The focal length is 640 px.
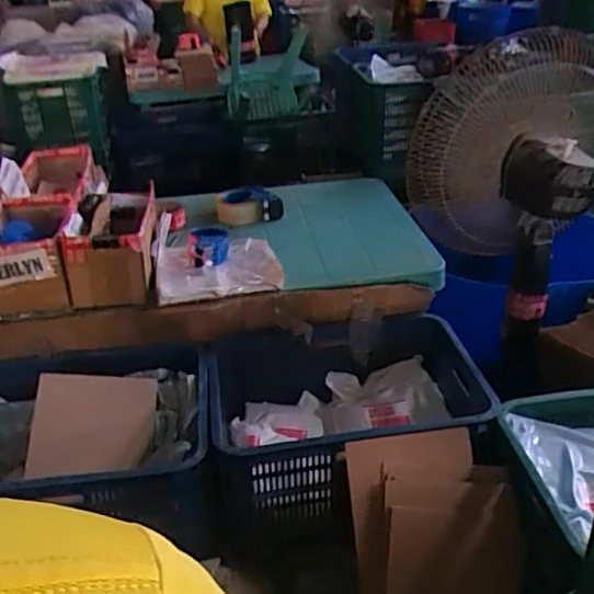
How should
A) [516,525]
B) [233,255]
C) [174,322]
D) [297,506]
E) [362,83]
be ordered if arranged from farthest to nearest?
[362,83] > [233,255] > [174,322] > [297,506] > [516,525]

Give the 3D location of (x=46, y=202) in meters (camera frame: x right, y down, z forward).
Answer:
(-0.557, -0.211, 1.415)

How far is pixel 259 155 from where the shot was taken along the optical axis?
9.166ft

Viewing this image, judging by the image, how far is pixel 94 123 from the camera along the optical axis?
2.609 meters

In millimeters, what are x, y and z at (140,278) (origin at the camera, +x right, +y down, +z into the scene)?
(-311, -36, 1266)

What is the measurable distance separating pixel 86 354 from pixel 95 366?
32 millimetres

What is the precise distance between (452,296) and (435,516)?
0.564 meters

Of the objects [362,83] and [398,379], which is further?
[362,83]

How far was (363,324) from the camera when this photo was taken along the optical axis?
1404 millimetres

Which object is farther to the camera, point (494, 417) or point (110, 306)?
point (110, 306)

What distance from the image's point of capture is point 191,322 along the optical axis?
4.338 ft

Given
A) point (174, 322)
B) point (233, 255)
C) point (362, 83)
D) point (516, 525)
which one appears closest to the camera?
point (516, 525)

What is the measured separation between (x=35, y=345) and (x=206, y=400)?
0.378 m

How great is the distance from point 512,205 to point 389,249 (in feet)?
1.399

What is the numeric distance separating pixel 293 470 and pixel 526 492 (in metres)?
0.400

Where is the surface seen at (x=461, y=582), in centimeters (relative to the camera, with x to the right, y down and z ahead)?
(26.7, 46.2, 103.0)

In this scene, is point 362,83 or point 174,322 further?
point 362,83

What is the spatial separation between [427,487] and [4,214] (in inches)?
41.01

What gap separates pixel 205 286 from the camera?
1.320 metres

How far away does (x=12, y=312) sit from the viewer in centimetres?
128.5

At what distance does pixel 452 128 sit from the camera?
1101 millimetres

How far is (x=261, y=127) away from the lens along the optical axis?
2.807 metres

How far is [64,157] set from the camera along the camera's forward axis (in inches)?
68.99
